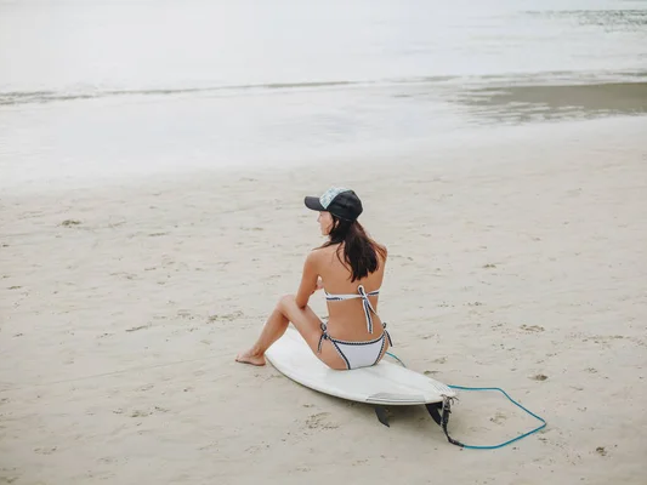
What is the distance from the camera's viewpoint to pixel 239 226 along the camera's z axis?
26.4 ft

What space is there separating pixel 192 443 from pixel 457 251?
3.79 metres

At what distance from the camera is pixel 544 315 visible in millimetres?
5483

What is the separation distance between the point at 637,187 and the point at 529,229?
2305 mm

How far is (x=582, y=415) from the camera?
13.5ft

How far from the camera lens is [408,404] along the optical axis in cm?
397

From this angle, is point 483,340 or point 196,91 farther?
point 196,91

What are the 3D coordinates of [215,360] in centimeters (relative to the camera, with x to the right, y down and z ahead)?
(-73, 80, 495)

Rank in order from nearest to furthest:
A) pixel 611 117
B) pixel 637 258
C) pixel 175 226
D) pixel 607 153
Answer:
pixel 637 258
pixel 175 226
pixel 607 153
pixel 611 117

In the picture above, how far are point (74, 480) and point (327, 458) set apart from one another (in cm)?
127

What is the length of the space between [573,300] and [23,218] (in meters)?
6.09

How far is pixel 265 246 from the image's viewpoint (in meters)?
7.36

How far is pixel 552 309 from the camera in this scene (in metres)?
5.58

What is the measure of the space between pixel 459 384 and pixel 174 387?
70.5 inches

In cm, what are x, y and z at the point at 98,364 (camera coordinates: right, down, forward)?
(-151, 82, 491)

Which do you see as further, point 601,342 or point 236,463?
point 601,342

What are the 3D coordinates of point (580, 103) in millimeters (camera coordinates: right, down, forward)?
(6069, -3278, 17068)

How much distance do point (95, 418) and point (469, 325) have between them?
2700 mm

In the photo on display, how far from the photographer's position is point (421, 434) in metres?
3.98

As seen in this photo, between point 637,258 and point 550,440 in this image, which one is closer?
point 550,440

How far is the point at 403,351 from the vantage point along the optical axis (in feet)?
16.6

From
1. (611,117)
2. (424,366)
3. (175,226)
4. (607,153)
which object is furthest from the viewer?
(611,117)

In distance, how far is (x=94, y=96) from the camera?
1961 cm
